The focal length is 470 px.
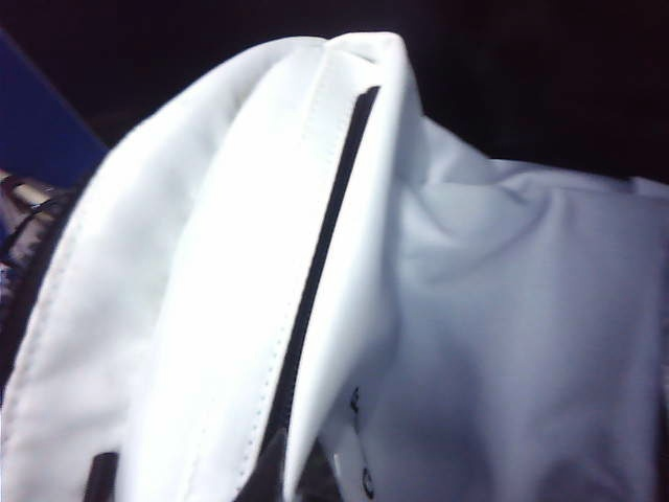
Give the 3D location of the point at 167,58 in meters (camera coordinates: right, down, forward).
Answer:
(-0.114, -0.126, 0.315)

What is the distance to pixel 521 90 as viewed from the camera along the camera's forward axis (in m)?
0.254

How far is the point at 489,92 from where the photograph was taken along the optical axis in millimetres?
261

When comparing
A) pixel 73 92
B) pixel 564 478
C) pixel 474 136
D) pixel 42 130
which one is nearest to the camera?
pixel 564 478

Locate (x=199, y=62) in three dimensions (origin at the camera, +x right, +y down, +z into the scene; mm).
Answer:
(-92, -121, 309)

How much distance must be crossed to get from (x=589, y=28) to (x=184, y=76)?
0.244m

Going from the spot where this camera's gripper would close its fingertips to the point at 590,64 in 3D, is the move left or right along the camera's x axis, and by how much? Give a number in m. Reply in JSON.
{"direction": "right", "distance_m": 0.130}

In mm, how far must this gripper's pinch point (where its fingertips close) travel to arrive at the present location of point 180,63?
289

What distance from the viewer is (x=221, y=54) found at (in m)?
0.298

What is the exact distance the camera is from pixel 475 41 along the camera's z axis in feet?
0.788

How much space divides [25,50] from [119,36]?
0.107 m

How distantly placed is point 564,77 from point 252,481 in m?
0.242

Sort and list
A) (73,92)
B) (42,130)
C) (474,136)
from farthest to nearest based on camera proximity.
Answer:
(42,130) > (73,92) > (474,136)

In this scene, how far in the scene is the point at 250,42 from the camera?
0.927 ft

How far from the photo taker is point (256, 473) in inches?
3.13

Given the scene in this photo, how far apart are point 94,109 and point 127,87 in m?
0.056

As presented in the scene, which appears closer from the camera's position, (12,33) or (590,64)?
(590,64)

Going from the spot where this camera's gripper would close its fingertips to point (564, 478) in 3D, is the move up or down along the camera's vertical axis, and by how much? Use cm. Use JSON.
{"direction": "down", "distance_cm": 6.3}

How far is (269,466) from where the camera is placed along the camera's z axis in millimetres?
81

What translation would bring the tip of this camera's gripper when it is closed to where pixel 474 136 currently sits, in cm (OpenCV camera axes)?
(9.0, -10.5, 19.2)

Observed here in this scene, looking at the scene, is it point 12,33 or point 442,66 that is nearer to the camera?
point 442,66

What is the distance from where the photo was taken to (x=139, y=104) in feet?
1.197

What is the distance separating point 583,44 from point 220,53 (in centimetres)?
20.5

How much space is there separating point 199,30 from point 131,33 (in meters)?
0.054

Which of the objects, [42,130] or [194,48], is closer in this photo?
[194,48]

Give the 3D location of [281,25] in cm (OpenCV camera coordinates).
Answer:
(-3.3, -12.5, 26.7)

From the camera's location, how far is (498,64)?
24.6 cm
